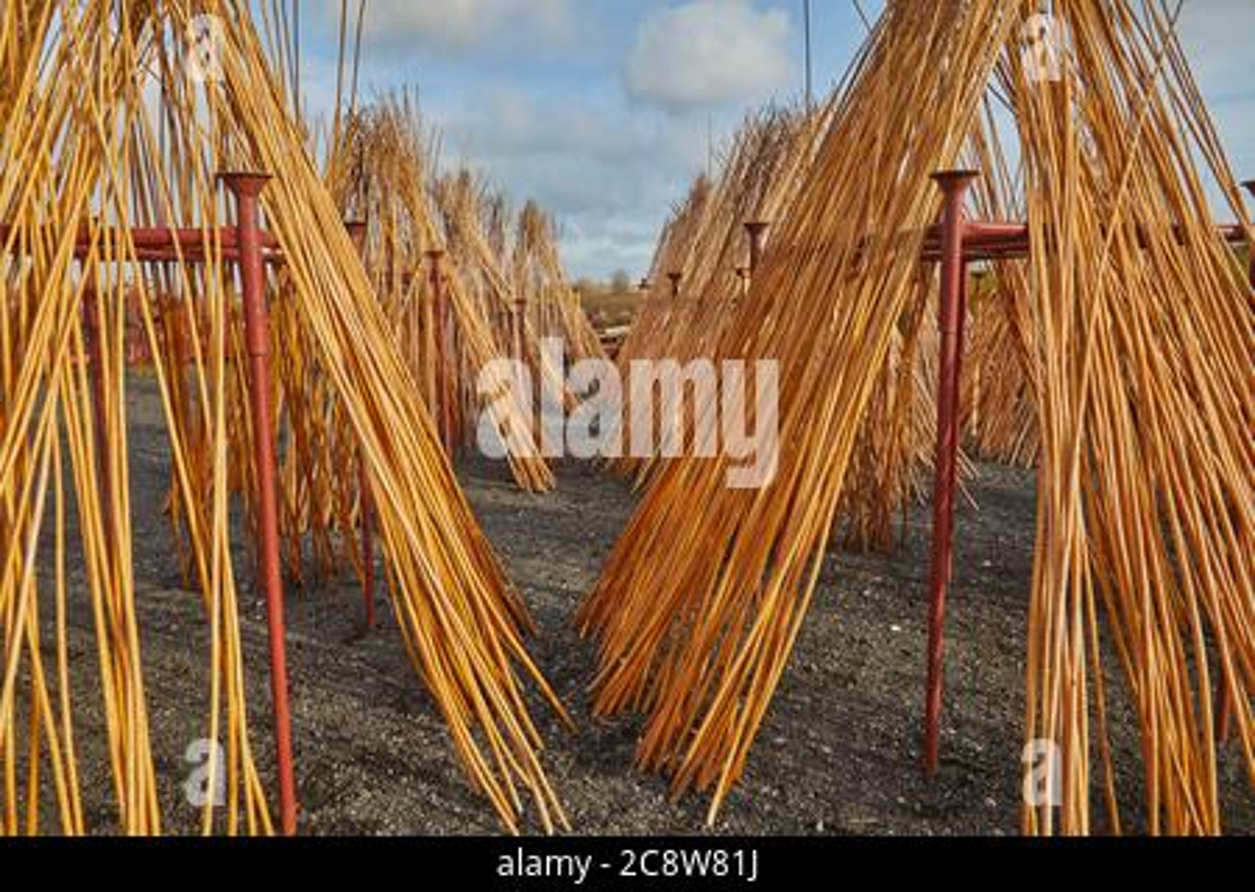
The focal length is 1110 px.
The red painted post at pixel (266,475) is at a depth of 2.14 m.
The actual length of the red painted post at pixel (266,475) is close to 1.22 m.
